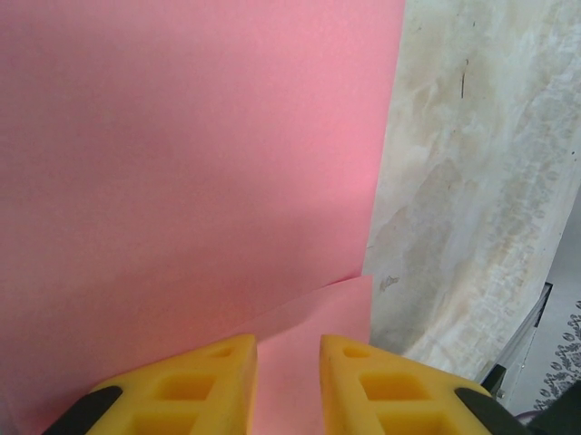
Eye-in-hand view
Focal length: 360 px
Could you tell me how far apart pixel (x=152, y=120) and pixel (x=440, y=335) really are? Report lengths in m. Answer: 0.210
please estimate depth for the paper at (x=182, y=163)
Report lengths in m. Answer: 0.063
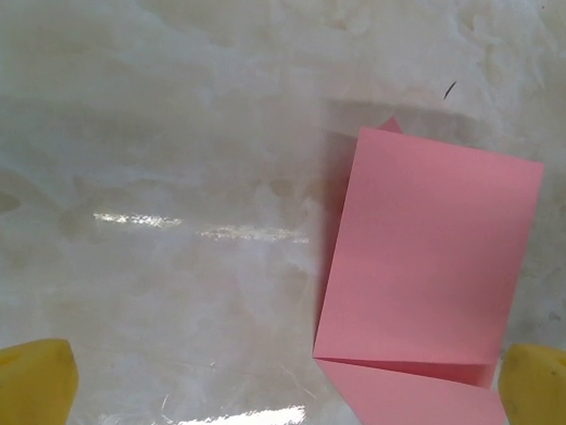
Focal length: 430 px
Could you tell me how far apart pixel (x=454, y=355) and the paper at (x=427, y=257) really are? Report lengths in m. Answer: 0.050
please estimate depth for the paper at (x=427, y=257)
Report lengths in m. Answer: 0.179
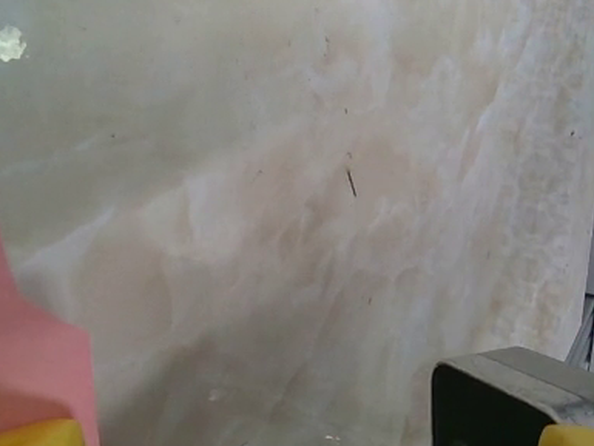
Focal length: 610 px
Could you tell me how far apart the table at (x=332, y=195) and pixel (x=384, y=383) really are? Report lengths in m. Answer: 0.082
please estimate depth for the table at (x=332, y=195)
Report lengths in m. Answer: 0.158
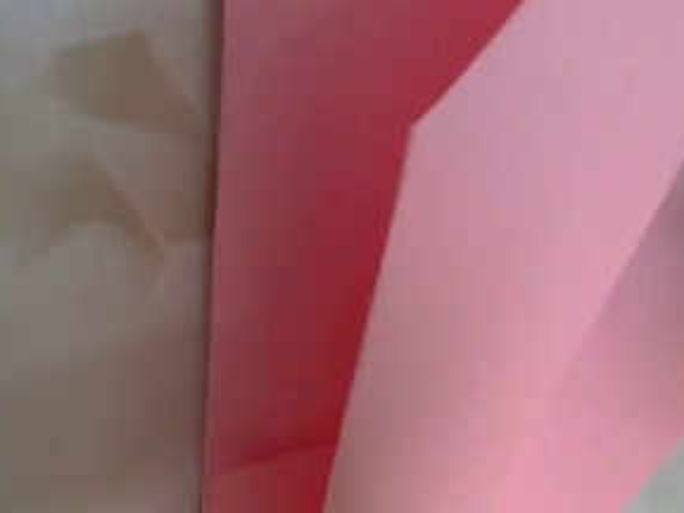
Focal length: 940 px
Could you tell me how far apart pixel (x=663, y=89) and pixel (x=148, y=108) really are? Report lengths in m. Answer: 0.067
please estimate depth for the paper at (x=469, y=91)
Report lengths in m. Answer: 0.098
